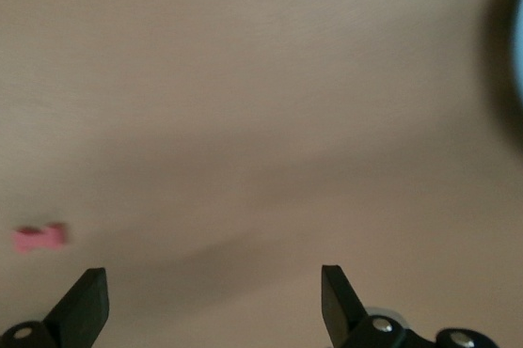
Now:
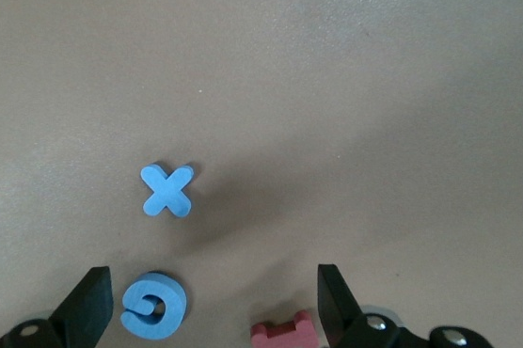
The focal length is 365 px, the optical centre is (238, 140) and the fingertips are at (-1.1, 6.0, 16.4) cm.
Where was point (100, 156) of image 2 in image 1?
out of view
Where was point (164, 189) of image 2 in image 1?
out of view
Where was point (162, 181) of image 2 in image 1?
out of view
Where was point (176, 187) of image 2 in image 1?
out of view
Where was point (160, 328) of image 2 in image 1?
out of view
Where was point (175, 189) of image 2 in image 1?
out of view
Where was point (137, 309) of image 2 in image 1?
out of view
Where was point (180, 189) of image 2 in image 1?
out of view
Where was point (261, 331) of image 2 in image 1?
[21, 231]
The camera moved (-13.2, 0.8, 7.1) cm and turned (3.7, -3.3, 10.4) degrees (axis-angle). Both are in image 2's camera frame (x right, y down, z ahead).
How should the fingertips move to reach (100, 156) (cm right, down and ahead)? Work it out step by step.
In image 1: out of view, so can't triangulate
Depth by eye ≈ 18.0 cm
Right of the camera = (x - centre x) × depth / focal length = (100 - 238) × 18.0 / 365 = -6.8 cm
Down from the camera = (y - centre y) × depth / focal length = (156 - 140) × 18.0 / 365 = 0.8 cm
From the fingertips = (right, down, depth) - fingertips = (-6.8, 0.8, 18.0) - (-1.1, 6.0, 16.4) = (-5.7, -5.2, 1.6) cm
Between the fingers? no
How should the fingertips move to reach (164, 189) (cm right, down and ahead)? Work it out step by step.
In image 1: out of view, so can't triangulate
Depth by eye ≈ 17.3 cm
Right of the camera = (x - centre x) × depth / focal length = (164 - 238) × 17.3 / 365 = -3.5 cm
Down from the camera = (y - centre y) × depth / focal length = (189 - 140) × 17.3 / 365 = 2.3 cm
From the fingertips = (right, down, depth) - fingertips = (-3.5, 2.3, 17.3) - (-1.1, 6.0, 16.4) = (-2.4, -3.7, 0.9) cm
Between the fingers? no
